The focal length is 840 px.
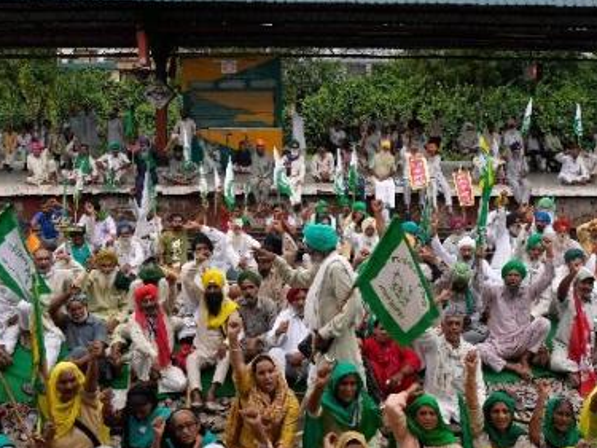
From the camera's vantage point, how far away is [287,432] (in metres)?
4.90

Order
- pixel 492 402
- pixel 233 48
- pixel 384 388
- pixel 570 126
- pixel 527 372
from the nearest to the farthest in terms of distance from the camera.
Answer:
pixel 492 402
pixel 384 388
pixel 527 372
pixel 233 48
pixel 570 126

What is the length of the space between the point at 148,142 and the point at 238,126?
1828mm

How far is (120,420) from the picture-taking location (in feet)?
17.9

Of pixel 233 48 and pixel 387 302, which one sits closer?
pixel 387 302

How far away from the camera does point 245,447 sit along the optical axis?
497 cm

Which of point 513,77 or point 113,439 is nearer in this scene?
point 113,439

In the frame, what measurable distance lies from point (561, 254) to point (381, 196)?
561 cm

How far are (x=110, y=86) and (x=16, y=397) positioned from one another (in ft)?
59.9

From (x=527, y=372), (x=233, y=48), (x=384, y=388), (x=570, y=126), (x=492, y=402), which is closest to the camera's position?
(x=492, y=402)

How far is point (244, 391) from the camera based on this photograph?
5109 mm

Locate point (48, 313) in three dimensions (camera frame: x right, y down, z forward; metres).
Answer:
(-2.04, 0.73, 6.72)

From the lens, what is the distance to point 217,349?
699 cm

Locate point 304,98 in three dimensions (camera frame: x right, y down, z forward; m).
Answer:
(0.15, -3.26, 22.21)

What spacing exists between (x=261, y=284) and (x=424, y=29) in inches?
347

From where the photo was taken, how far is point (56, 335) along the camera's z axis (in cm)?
670

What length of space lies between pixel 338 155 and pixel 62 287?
368 inches

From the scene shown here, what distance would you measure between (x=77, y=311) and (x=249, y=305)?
152 centimetres

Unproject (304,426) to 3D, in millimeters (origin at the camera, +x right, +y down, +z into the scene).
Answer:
(37, 1227, 5001)

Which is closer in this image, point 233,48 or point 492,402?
point 492,402

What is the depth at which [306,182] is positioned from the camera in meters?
16.0

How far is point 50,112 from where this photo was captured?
22.3 meters

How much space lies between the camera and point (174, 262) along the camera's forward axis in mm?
9321
